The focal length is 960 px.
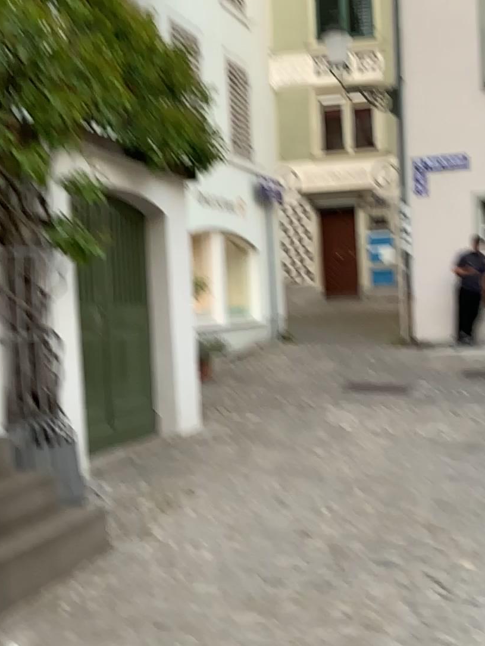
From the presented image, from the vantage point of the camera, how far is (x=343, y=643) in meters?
3.63

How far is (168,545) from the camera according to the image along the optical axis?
4835 millimetres

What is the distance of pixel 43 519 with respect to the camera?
453 centimetres

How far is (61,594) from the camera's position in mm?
4129
